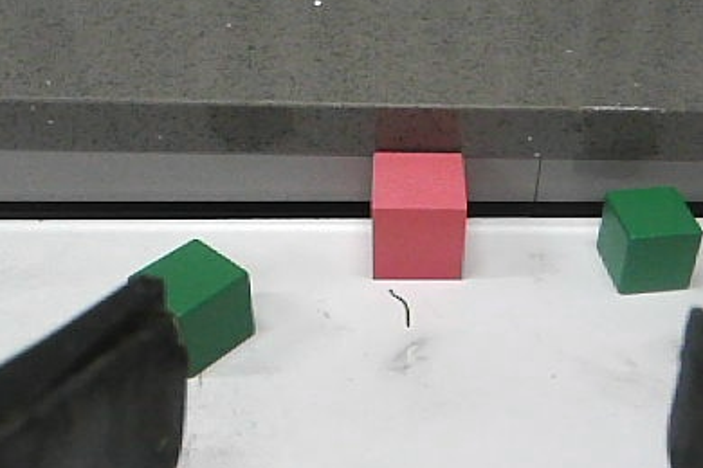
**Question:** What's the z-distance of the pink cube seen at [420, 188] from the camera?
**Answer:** 55.9 centimeters

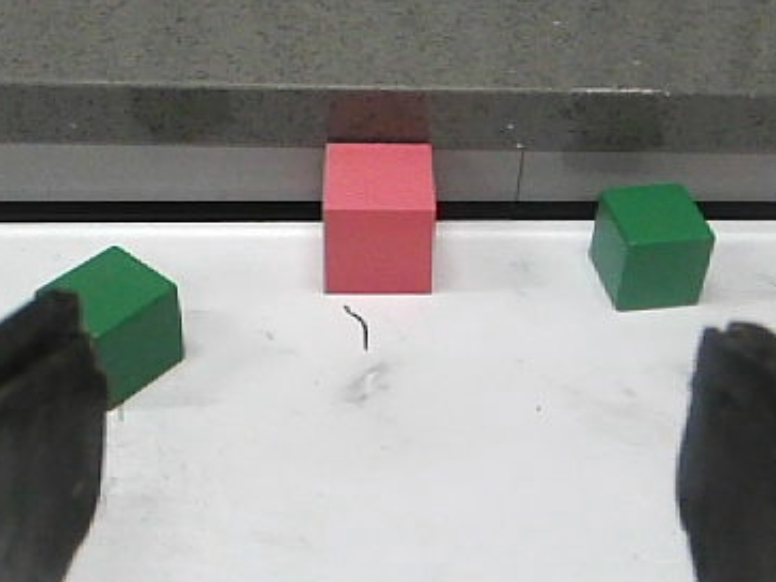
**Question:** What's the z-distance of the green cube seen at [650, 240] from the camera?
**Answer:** 55.0 centimeters

